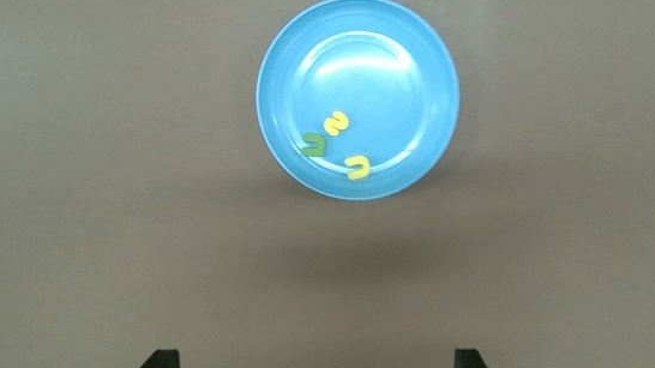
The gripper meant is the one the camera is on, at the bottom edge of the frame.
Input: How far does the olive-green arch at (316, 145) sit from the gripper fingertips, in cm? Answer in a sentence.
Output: The straight-line distance between the gripper tips and the olive-green arch at (316, 145) is 33.2 cm.
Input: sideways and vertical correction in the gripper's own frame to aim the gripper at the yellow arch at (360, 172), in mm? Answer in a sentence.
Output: The alignment correction needed for the yellow arch at (360, 172) in gripper coordinates is 23 mm to the right and 46 mm up.
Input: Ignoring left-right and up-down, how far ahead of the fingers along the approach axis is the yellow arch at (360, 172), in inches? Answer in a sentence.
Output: The yellow arch at (360, 172) lies ahead of the gripper tips, along the gripper axis, by 12.6 in.
